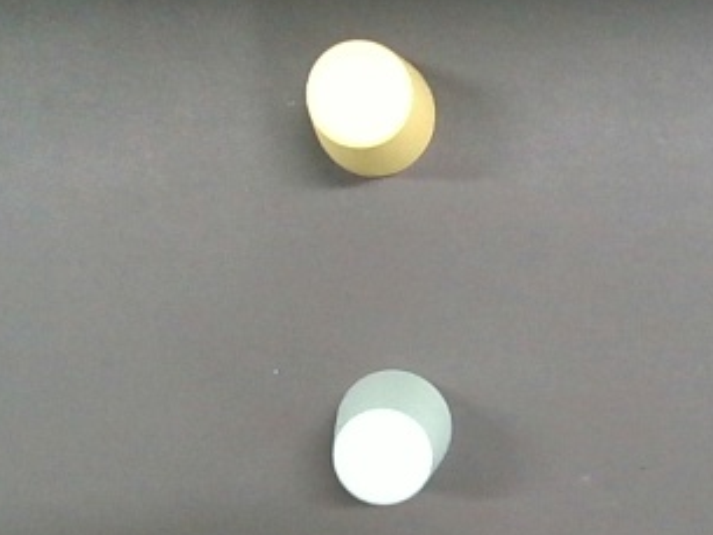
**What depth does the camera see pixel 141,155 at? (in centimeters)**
The depth is 60.6 cm.

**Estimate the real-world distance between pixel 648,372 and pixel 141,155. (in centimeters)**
Around 35.5 cm, point to point.

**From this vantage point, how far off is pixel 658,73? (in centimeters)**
About 56.6 cm.

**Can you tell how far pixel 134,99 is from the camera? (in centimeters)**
It's about 60.5 cm away.

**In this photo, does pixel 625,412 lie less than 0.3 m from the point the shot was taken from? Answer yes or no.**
no

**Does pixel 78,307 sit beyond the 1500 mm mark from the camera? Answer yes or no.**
no

